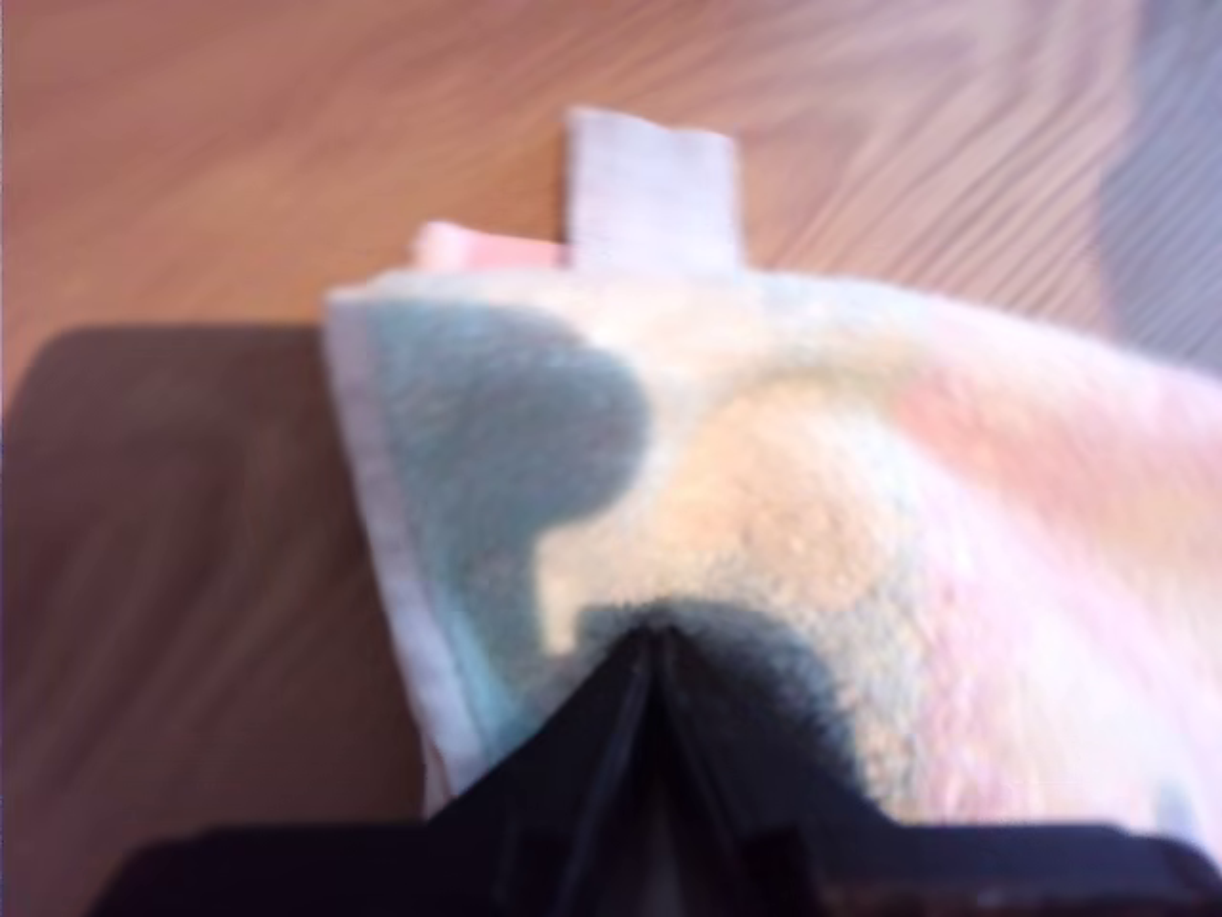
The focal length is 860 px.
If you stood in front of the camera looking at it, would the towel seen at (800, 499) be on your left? Yes.
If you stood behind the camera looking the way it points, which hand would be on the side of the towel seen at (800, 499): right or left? Right.
